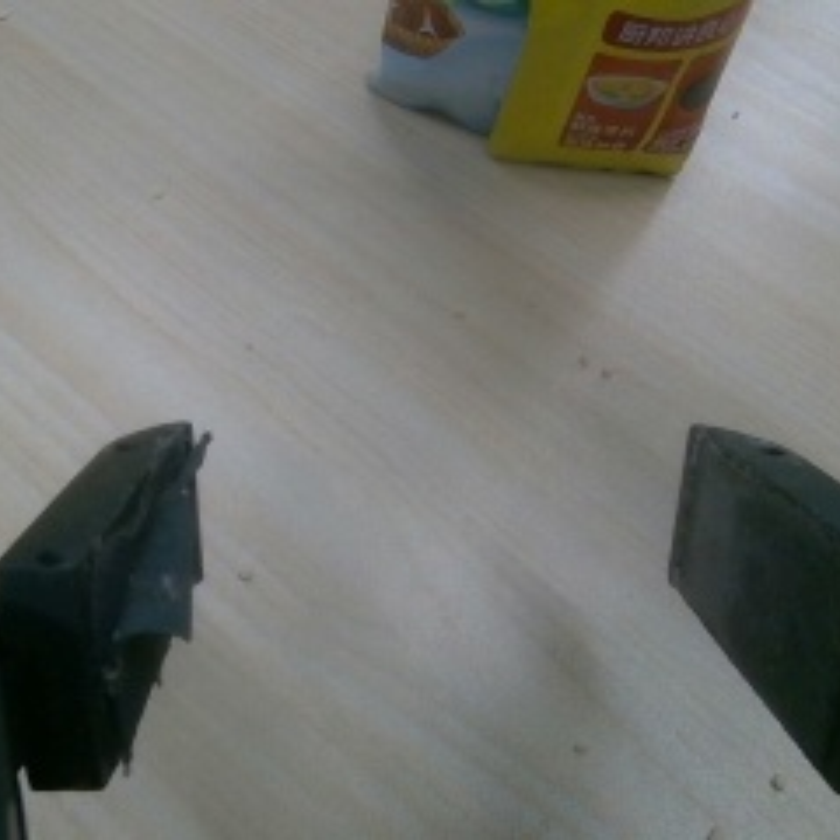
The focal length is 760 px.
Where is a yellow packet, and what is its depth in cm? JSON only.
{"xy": [621, 61], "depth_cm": 14.2}
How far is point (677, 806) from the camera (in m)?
0.113
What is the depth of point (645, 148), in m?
0.162
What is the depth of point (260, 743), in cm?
11.5
